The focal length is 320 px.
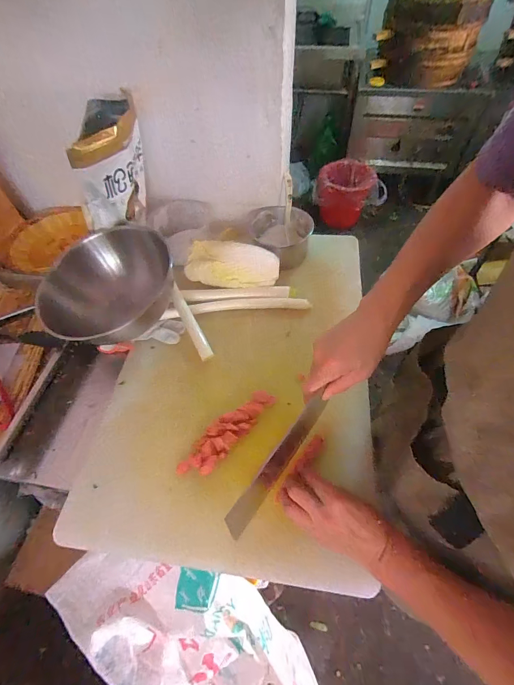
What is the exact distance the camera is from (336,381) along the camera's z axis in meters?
0.371

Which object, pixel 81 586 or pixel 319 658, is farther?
pixel 319 658

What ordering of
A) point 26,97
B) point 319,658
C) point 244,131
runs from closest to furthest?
point 244,131, point 26,97, point 319,658

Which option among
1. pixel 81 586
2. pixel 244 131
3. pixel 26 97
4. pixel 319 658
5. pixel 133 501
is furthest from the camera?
pixel 319 658

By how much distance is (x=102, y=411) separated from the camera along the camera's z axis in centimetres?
52.1

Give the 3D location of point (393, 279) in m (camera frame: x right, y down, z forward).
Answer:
(0.162, -0.074, 0.378)

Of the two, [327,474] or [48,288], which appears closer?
[327,474]

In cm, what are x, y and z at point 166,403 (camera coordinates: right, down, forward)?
(-14.5, 9.7, 51.1)

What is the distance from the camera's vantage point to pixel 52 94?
2.145 feet

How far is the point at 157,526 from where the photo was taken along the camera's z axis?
0.413 meters

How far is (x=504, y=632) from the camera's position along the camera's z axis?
0.277 metres

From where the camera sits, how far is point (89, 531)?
413mm

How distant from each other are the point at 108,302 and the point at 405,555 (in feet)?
1.923

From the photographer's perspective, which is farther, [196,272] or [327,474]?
[196,272]

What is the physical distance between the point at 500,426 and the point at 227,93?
0.614 metres

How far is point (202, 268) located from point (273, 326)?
187 mm

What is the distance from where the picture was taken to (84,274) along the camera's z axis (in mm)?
573

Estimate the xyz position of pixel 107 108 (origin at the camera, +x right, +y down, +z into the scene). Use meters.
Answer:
(-0.248, -0.389, 0.530)

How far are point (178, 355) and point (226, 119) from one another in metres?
0.436

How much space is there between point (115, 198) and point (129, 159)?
0.070 meters

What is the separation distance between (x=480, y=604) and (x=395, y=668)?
972 millimetres

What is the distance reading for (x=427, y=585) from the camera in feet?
1.062

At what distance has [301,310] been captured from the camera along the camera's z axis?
0.601 meters
